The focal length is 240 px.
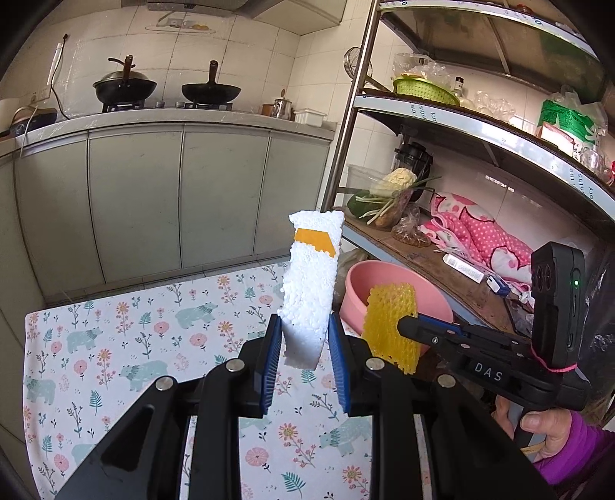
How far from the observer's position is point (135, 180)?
0.685 metres

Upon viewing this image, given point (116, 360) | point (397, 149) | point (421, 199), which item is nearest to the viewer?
point (116, 360)

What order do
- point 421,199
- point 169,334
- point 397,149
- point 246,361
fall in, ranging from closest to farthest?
point 246,361 → point 169,334 → point 397,149 → point 421,199

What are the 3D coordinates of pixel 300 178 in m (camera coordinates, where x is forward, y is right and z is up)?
(1.178, -0.032, 0.430)

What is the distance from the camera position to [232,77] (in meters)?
1.099

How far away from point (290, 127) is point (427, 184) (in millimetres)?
654

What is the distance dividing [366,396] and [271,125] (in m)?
1.078

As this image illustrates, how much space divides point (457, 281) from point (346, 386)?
55.2 cm

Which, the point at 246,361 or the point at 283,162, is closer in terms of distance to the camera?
the point at 246,361

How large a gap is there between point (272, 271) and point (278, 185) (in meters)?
0.803

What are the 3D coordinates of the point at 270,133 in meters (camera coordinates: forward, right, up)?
(0.941, -0.161, 0.572)

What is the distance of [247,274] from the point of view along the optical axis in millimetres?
402

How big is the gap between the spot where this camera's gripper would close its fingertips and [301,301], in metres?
0.015

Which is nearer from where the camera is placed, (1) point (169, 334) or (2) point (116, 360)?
(2) point (116, 360)

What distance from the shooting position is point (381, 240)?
2.019 ft

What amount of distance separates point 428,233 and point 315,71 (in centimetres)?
122.6

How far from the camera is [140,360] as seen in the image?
0.714 ft

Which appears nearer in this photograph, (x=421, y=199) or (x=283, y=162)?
(x=421, y=199)

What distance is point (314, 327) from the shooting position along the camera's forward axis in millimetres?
119

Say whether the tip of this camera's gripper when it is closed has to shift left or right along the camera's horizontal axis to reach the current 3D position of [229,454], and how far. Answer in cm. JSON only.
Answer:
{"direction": "left", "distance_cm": 1.9}

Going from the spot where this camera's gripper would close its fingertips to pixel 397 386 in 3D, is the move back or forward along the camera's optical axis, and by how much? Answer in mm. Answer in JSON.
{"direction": "back", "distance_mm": 67}

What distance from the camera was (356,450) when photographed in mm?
189

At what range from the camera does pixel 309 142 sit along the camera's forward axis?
1.086 m

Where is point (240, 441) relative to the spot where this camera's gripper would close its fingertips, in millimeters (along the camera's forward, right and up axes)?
(49, -65, -145)

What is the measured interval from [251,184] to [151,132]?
0.521m

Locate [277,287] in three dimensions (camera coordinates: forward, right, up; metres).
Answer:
(0.405, -0.050, -0.044)

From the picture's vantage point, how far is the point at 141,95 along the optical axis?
0.663 metres
